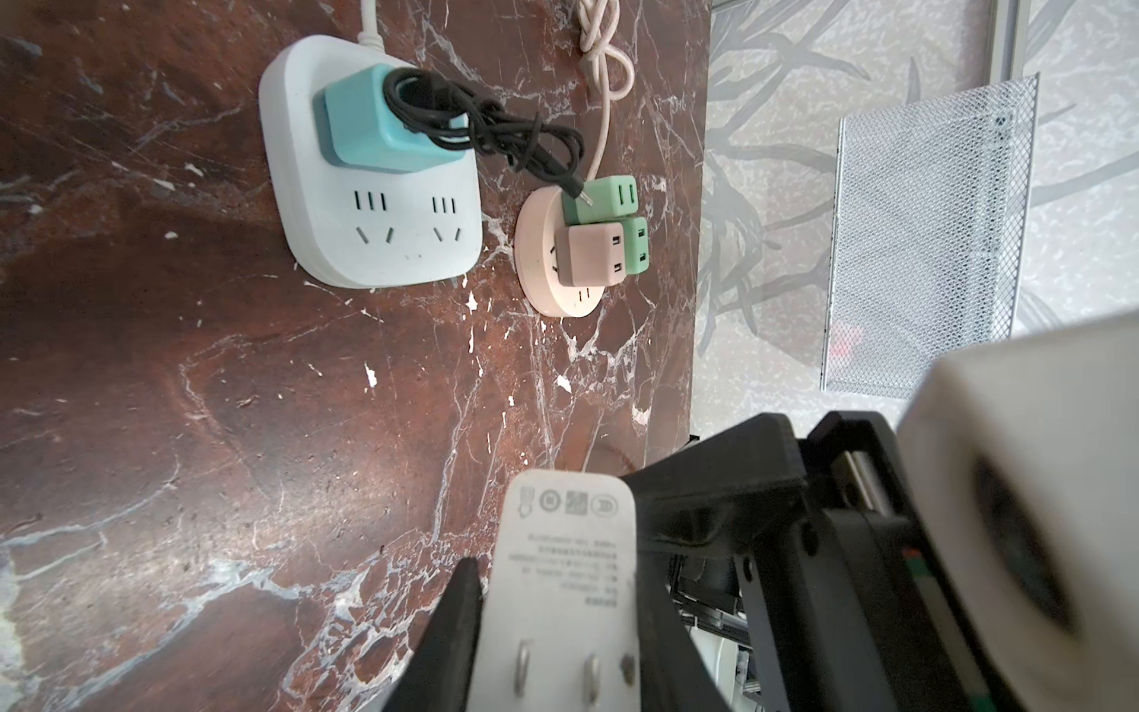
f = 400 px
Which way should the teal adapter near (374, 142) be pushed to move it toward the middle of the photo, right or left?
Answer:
Right
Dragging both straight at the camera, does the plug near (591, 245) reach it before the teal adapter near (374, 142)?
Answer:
No
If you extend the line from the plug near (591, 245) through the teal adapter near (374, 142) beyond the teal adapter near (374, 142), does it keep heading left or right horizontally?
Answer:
Left
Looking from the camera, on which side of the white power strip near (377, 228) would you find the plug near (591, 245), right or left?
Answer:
Right
